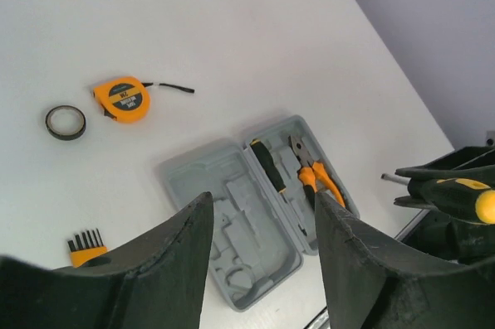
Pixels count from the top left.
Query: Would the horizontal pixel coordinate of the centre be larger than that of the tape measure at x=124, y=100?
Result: Yes
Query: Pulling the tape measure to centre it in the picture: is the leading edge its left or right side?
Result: Right
